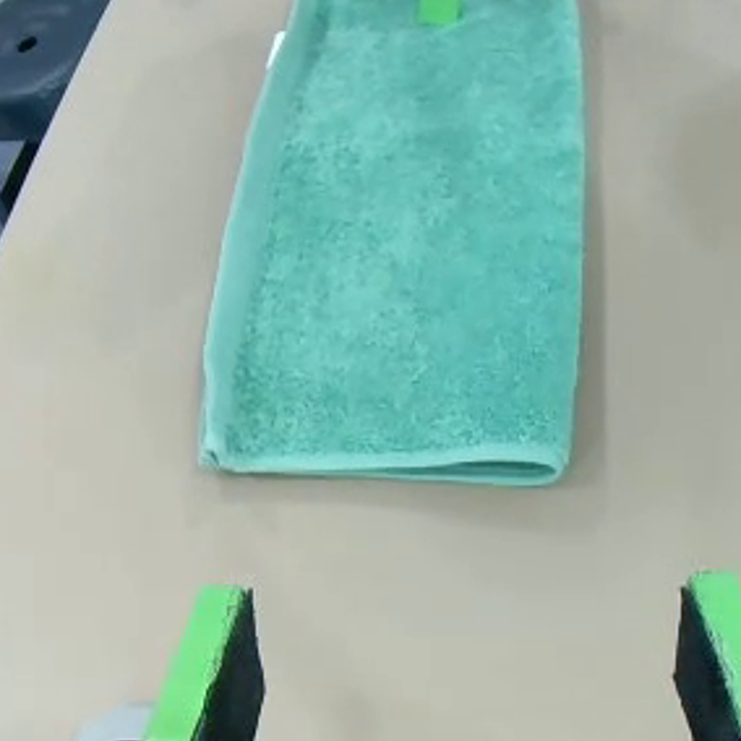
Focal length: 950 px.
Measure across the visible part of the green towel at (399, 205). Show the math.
True size: about 17.2 cm
Edge pixels: (235, 197), (582, 214)
Size in pixels = sqrt((582 - 235)^2 + (214 - 197)^2) = 347 px
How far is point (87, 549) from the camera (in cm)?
39.7
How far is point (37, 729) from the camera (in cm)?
35.7
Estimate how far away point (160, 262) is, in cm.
47.1
